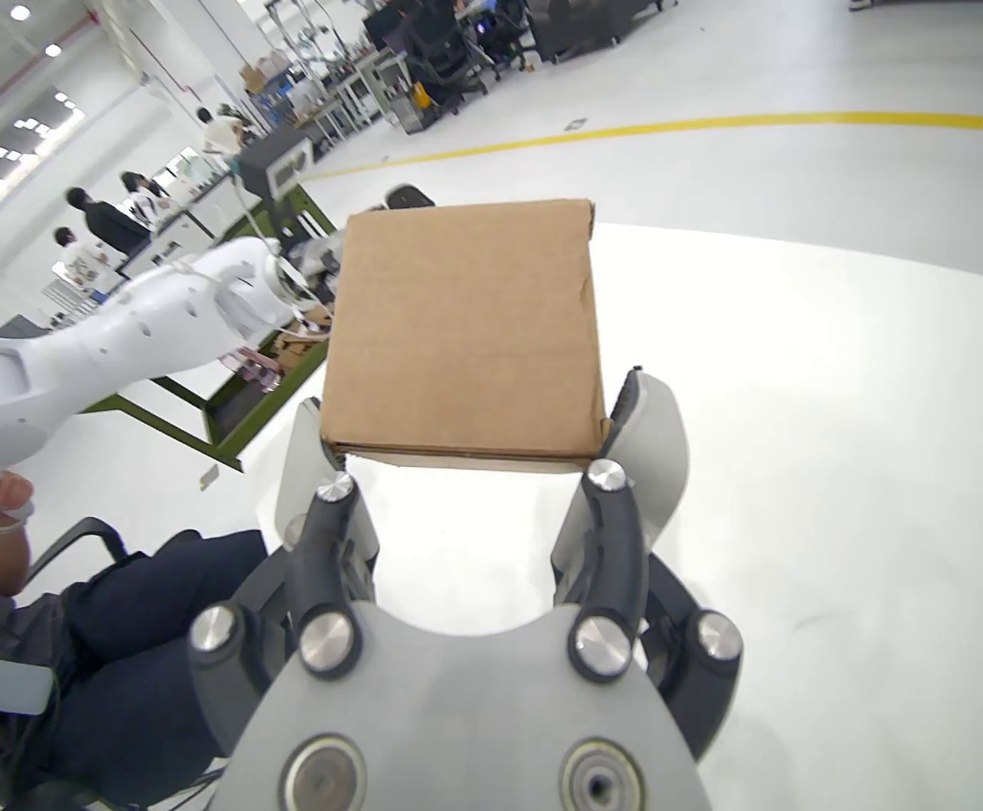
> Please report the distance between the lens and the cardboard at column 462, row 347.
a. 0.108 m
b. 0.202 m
a.
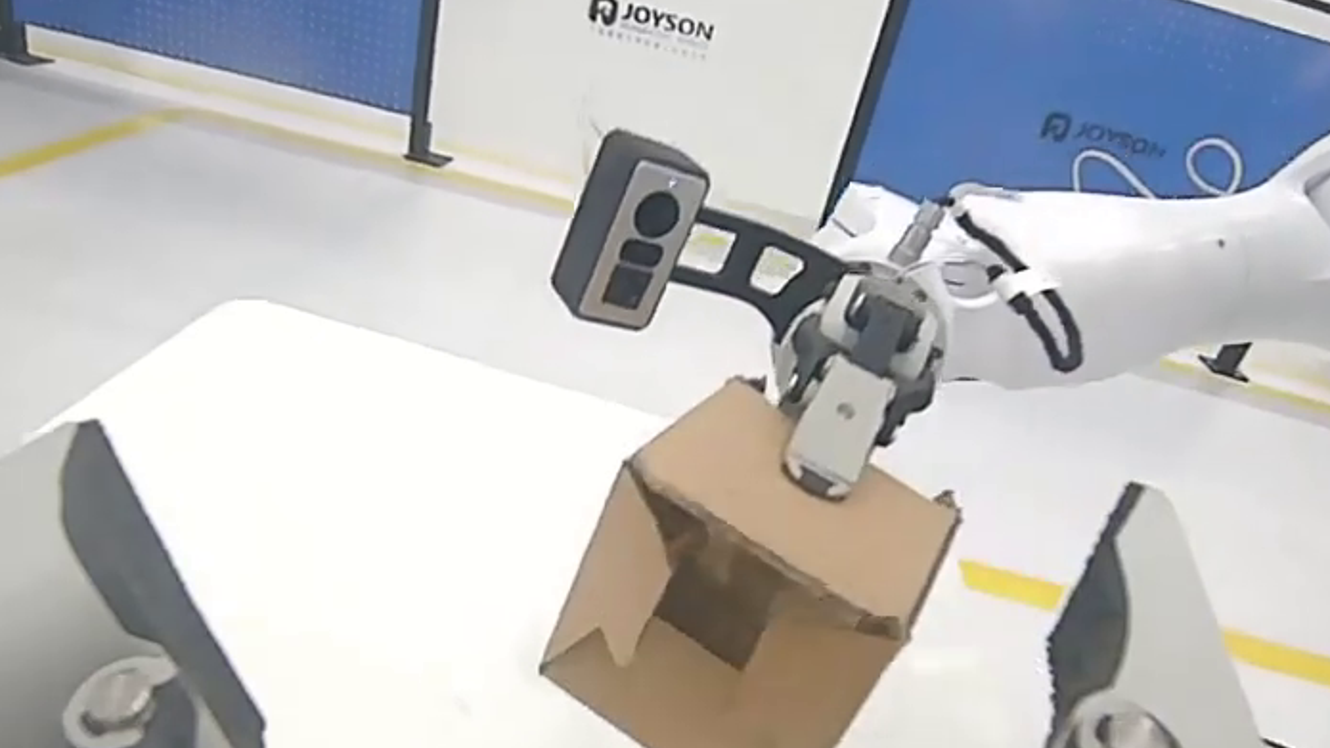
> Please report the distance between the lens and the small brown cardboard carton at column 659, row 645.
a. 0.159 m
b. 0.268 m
b.
